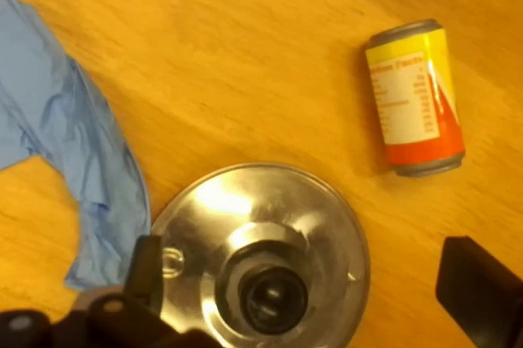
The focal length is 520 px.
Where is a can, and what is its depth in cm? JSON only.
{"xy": [414, 98], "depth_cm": 18.8}
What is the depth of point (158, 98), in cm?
19.4
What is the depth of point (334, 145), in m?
0.21
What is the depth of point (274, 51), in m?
0.20
